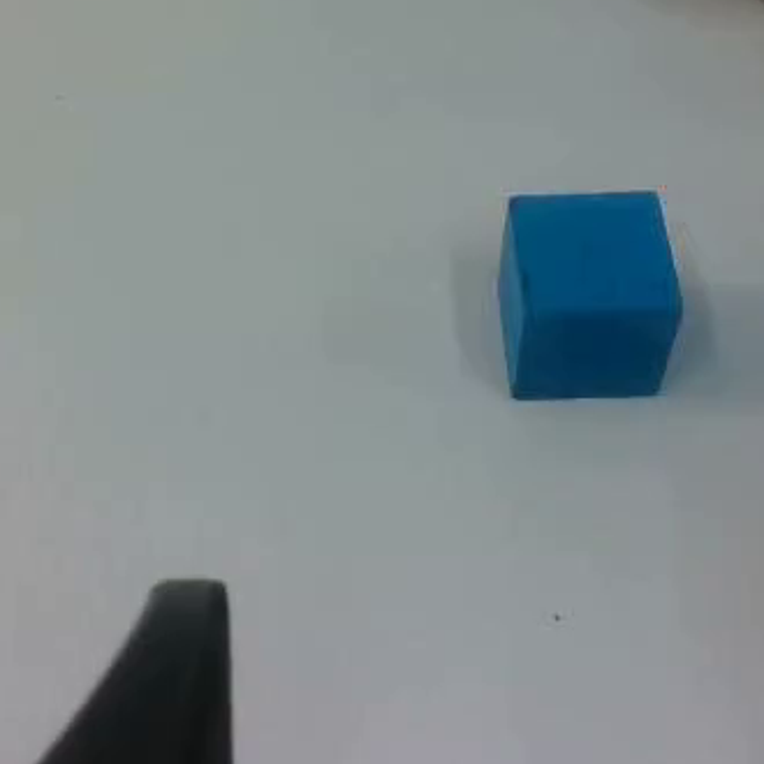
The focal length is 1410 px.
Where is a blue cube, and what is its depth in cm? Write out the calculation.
Position in the image: (591, 292)
Opposite edges: (587, 196), (593, 397)
Size in pixels = sqrt((593 - 587)^2 + (397 - 196)^2) = 201 px
True size ≈ 6.7 cm
Depth = focal length * true size / size in pixels = 1410 * 6.7 / 201 = 47.0 cm
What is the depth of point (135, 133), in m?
0.57
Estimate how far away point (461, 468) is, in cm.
45.9
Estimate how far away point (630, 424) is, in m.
0.47
